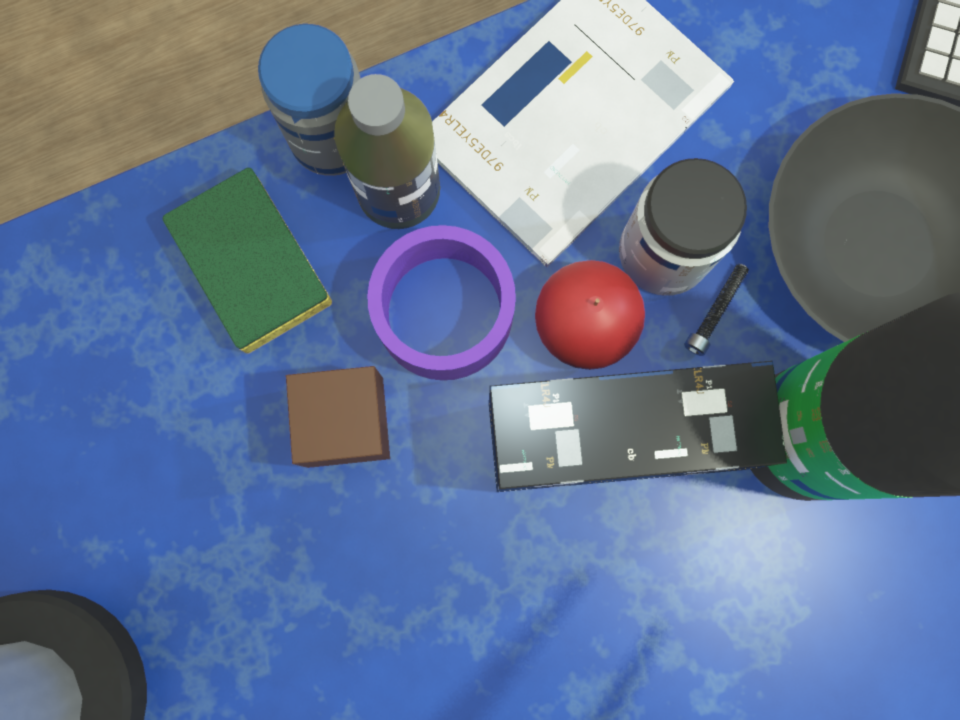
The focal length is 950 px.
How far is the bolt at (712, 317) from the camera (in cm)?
66.8
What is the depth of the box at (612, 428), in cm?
54.1
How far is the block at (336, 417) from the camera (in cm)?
57.8
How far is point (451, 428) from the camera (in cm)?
63.5
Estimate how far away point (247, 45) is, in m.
1.614
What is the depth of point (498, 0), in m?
1.626
